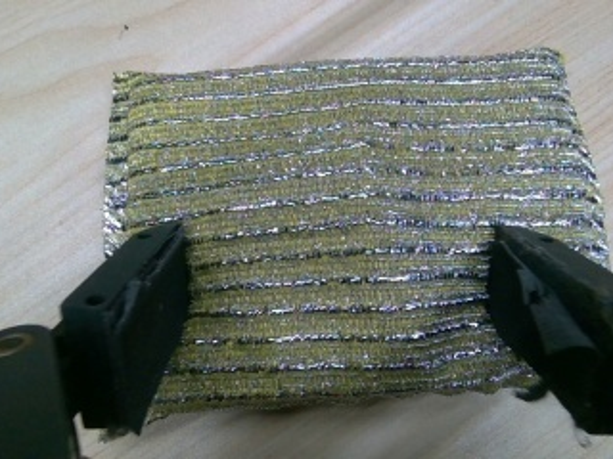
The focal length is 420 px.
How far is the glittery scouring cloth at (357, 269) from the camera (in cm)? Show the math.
Real size: about 7.8 cm
Opposite edges: (341, 61), (368, 397)
Apparent size = sqrt((368 - 341)^2 + (397 - 61)^2) = 337 px
Distance from the camera = focal length * real size / apparent size = 420 * 7.8 / 337 = 9.7 cm
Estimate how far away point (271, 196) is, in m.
0.092
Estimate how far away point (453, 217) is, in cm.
9.2
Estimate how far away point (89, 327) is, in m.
0.061
